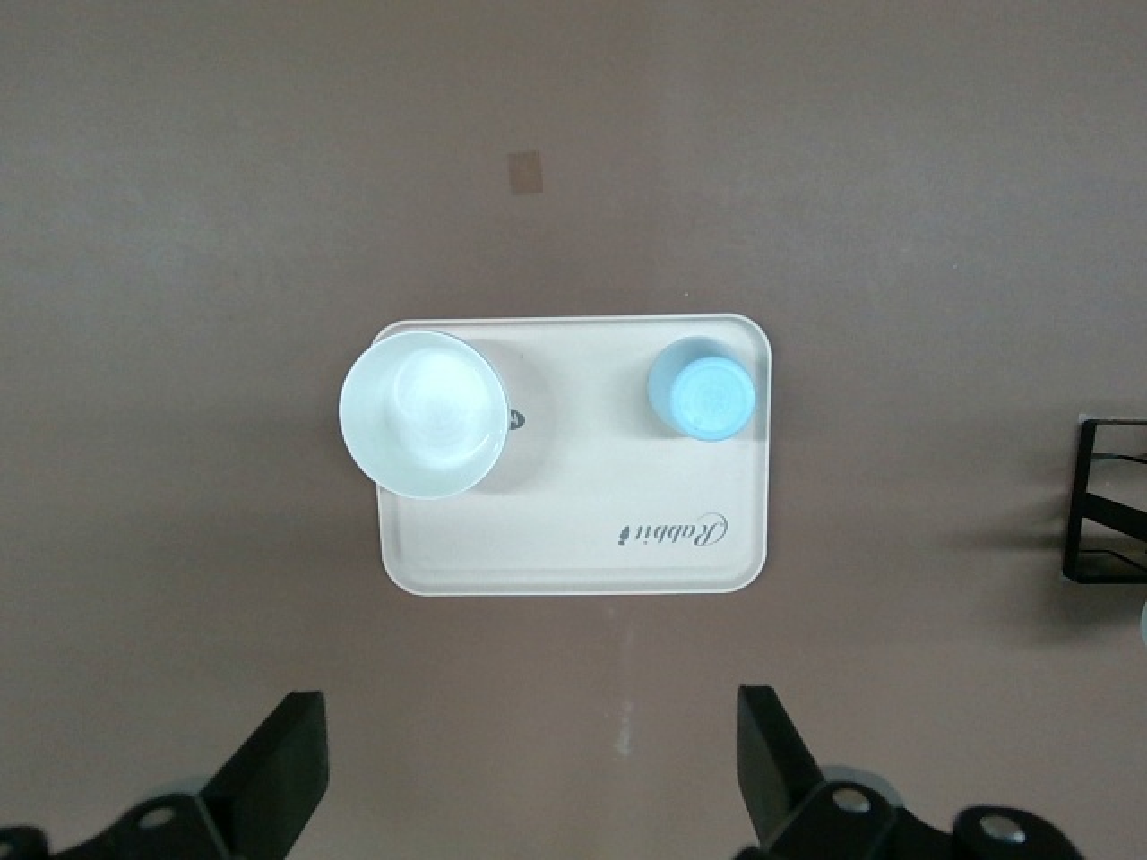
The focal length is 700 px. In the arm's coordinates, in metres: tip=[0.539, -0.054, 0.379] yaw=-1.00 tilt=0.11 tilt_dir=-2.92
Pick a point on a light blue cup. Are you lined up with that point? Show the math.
Light blue cup: at (703, 395)
Where the gripper would land: (584, 421)
Offset right in the picture: about 0.080 m
Offset up in the picture: about 0.031 m
Picture right, in the arm's axes = (cos(yaw), sin(yaw)) = (cos(-1.00), sin(-1.00)) = (0.540, -0.841)
Picture up, in the arm's axes = (-sin(yaw), cos(yaw)) = (0.841, 0.540)
Move = offset right * picture right + offset up * picture up = 0.080 * (0.540, -0.841) + 0.031 * (0.841, 0.540) = (0.069, -0.051) m
Target = tip + move = (0.539, -0.054) + (0.069, -0.051) = (0.608, -0.105) m
Distance to move = sqrt(0.069^2 + (-0.051)^2) = 0.086 m
Lined up (within 0.02 m)? 0.086 >= 0.02, so no
